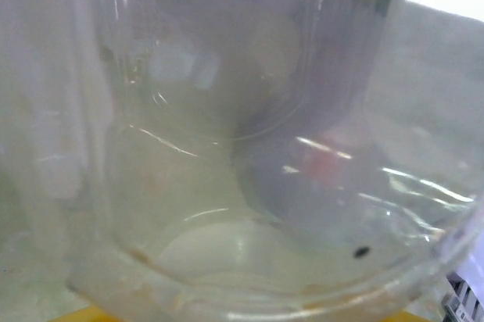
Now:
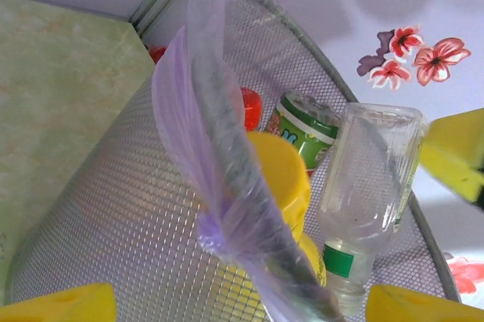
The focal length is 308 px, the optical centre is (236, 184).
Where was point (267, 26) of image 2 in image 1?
out of view
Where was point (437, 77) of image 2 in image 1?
out of view
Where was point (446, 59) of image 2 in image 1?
out of view
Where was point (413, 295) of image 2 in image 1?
moved
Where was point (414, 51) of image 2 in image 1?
out of view
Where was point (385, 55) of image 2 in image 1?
out of view
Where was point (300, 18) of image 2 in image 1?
out of view
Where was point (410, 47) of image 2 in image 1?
out of view
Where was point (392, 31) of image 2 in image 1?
out of view
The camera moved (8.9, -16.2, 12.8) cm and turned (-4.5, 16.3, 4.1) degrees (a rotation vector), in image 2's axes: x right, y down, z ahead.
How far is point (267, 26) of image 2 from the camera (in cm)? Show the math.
In image 1: out of view, so can't triangulate
Depth by eye ≈ 22.2 cm
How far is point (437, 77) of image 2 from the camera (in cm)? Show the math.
In image 1: out of view, so can't triangulate
Depth by eye ≈ 45.0 cm
